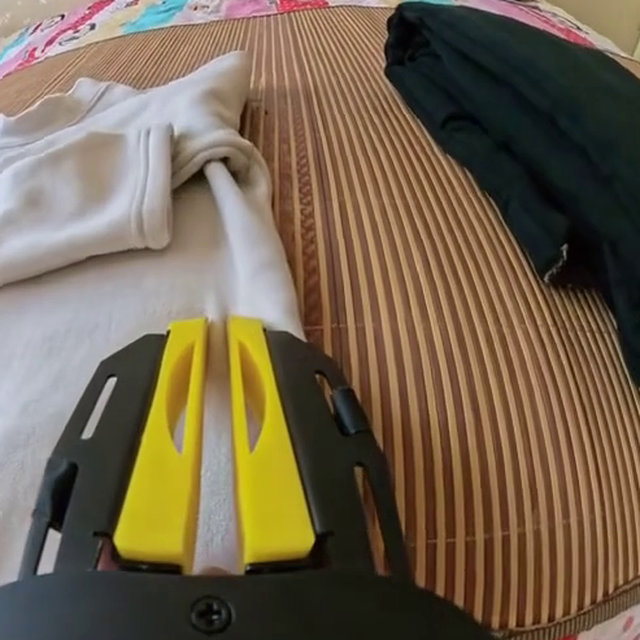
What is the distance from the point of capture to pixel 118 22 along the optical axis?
639 mm

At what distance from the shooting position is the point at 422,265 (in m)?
0.214

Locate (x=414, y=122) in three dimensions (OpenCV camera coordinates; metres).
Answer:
(0.095, -0.176, 0.310)

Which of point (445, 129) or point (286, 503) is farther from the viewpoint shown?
point (445, 129)

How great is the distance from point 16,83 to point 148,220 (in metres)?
0.707

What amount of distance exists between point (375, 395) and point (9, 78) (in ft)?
3.098

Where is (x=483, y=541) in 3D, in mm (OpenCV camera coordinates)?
(75, 90, 135)

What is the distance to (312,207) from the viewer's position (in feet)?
0.780

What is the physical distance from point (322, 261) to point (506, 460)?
0.142m

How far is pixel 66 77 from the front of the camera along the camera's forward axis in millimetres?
430

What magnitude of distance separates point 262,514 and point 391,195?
0.753 feet

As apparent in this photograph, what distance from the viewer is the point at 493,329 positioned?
0.632 ft

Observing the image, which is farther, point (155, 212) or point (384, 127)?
point (384, 127)

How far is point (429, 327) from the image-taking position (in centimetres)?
19.1

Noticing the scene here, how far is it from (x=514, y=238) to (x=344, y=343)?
0.485ft

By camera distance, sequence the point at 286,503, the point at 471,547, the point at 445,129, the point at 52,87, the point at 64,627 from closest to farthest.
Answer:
the point at 64,627 < the point at 286,503 < the point at 471,547 < the point at 445,129 < the point at 52,87

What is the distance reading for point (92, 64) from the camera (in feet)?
1.486

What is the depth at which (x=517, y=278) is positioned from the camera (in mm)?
214

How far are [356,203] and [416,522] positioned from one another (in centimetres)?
19.0

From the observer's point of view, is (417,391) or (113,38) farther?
(113,38)

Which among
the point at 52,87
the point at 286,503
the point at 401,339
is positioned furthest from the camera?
the point at 52,87

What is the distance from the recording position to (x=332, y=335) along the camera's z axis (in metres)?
0.186

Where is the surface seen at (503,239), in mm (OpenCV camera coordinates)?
(124, -52, 233)
